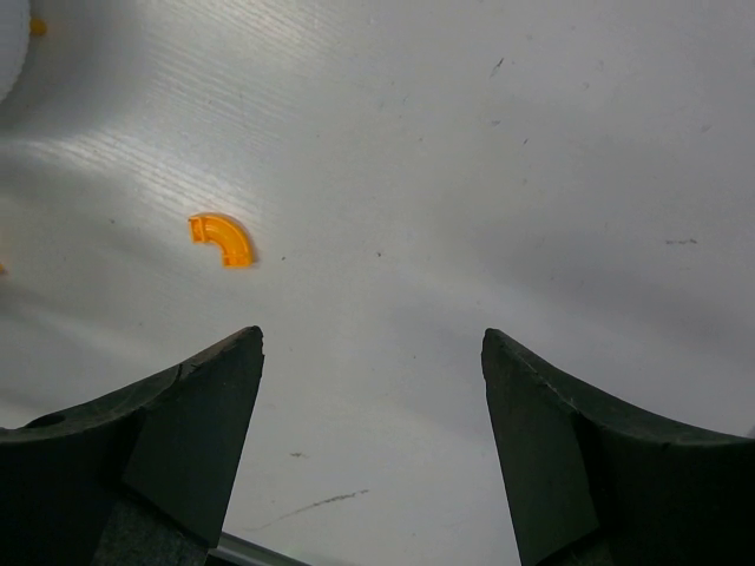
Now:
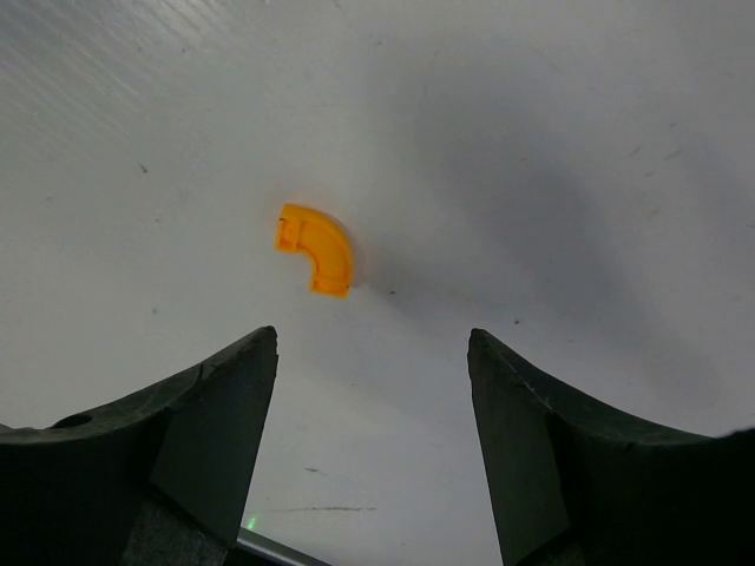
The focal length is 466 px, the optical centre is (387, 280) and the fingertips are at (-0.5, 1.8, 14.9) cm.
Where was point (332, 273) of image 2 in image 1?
[237, 252]
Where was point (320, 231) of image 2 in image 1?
[220, 225]
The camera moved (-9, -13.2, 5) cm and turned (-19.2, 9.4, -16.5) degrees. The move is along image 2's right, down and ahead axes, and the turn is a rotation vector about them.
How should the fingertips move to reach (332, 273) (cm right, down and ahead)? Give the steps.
In image 1: (237, 252)
Lens distortion: small
Without the rotation = (237, 252) rotated by (19.2, -9.4, 16.5) degrees = (169, 16)
Shift in y = 16 − 273 = -257 px
Pixels from centre = 16 − 280 = -264 px
Depth = (focal length × move down − pixels from centre × move ahead) / shift = (466 × (-13.2) − (-264) × 5) / (-257) = (-6151.2 − (-1320)) / (-257) = -4831.2 / (-257) = 18.8 cm
Right of the camera = (x − centre x) × depth / focal length = (332 − 387) × 18.8 / 466 = -2.2 cm
Down from the camera = (y − centre y) × depth / focal length = (273 − 280) × 18.8 / 466 = -0.3 cm
From the fingertips = (right, down, depth) − fingertips = (-2.2, -0.3, 18.8) − (-0.5, 1.8, 14.9) = (-1.7, -2.1, 3.9) cm
Between the fingers? no
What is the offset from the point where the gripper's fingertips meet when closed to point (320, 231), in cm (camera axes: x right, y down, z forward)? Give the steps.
In image 1: (220, 225)
Lens distortion: small
Without the rotation = (220, 225) rotated by (19.2, -9.4, 16.5) degrees = (153, -27)
Shift in y = -27 − 231 = -258 px
Pixels from centre = -27 − 280 = -307 px
Depth = (focal length × move down − pixels from centre × move ahead) / shift = (466 × (-13.2) − (-307) × 5) / (-258) = (-6151.2 − (-1535)) / (-258) = -4616.2 / (-258) = 17.9 cm
Right of the camera = (x − centre x) × depth / focal length = (320 − 387) × 17.9 / 466 = -2.6 cm
Down from the camera = (y − centre y) × depth / focal length = (231 − 280) × 17.9 / 466 = -1.9 cm
From the fingertips = (right, down, depth) − fingertips = (-2.6, -1.9, 17.9) − (-0.5, 1.8, 14.9) = (-2.1, -3.7, 3.0) cm
Between the fingers? no
